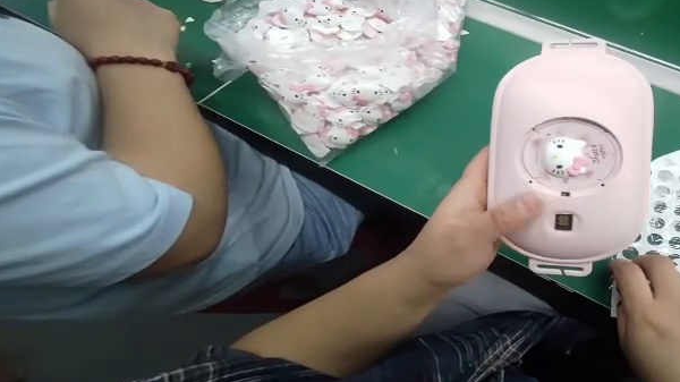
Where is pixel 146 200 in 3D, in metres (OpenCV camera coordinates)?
(-0.118, 0.006, 0.316)

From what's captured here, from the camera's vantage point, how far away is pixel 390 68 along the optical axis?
1.111ft

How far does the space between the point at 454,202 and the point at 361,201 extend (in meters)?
0.36

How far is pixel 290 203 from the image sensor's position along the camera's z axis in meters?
0.54

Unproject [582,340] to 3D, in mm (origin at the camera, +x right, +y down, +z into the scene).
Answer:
(275, 243, 369)

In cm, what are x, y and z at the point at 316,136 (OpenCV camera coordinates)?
(-1.9, -7.0, 37.8)

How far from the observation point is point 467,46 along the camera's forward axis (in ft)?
1.26

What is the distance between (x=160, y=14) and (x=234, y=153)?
20.2cm

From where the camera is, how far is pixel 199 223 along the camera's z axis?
1.184 feet

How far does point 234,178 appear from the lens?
0.51m

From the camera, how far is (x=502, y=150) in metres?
0.20

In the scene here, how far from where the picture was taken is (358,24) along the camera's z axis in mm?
406

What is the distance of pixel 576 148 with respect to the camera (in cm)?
16.4

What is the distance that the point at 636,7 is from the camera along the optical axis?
18.72 inches
